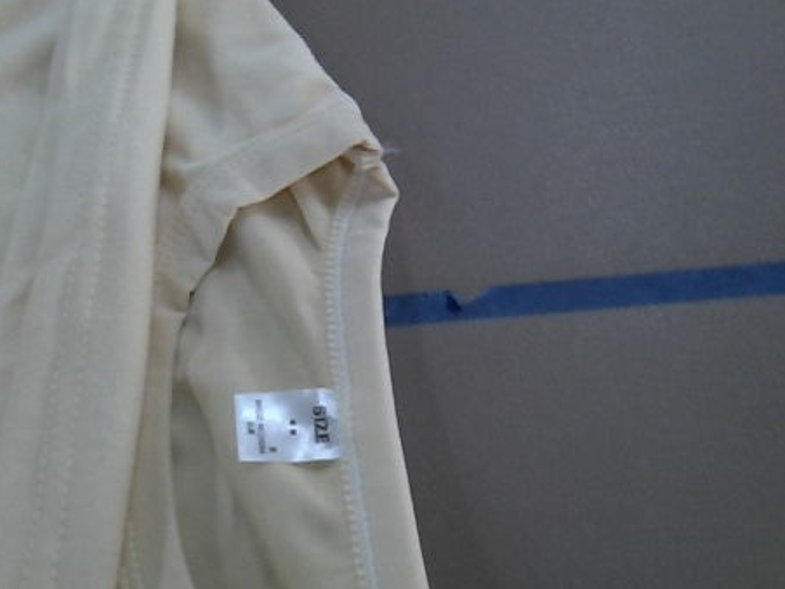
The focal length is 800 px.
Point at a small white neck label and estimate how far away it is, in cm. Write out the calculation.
Position in the image: (285, 426)
Opposite edges: (236, 430), (335, 423)
Span in pixels = sqrt((335 - 236)^2 + (430 - 423)^2) = 99 px
Actual span ≈ 2.7 cm
Distance from the camera = focal length * actual span / span in pixels = 800 * 2.7 / 99 = 21.8 cm
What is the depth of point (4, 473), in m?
0.206
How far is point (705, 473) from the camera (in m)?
0.208
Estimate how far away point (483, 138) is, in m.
0.250
